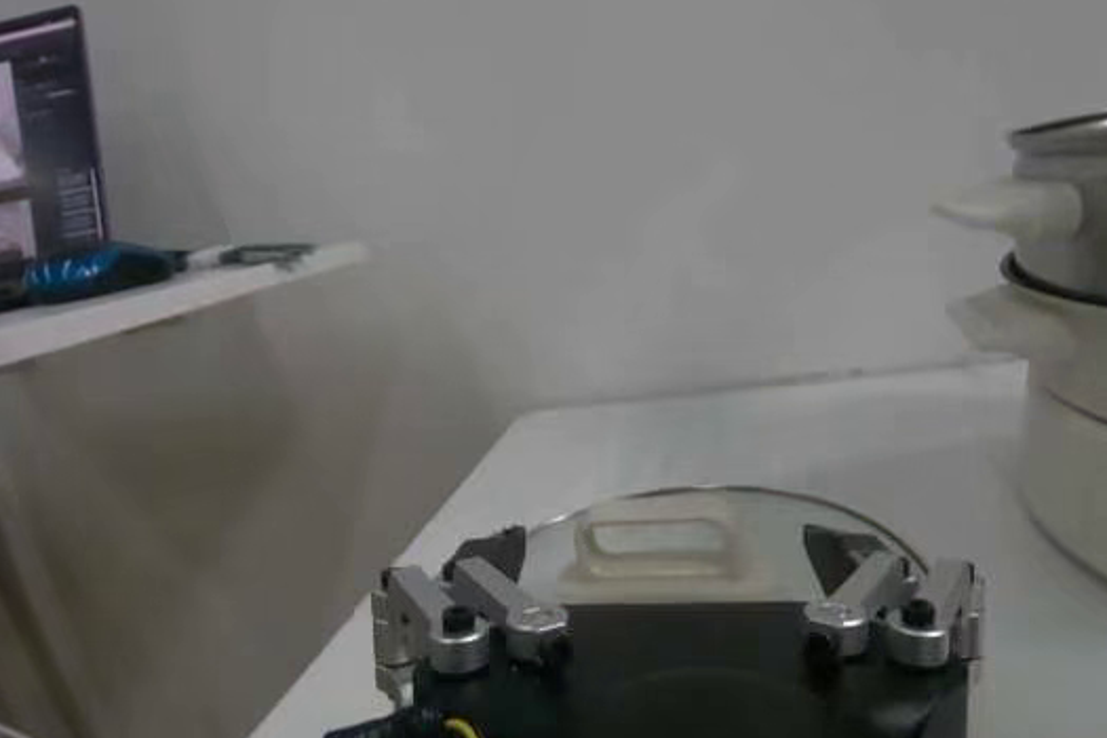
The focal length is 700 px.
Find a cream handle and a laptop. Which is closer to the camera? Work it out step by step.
Cream handle: at (1030, 211), depth ~ 30.6 cm
Laptop: at (26, 182), depth ~ 64.6 cm
Compare the depths: 30.6 < 64.6
Answer: cream handle
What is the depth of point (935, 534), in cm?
40.3
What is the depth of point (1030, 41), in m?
0.578
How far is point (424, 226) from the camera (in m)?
0.716
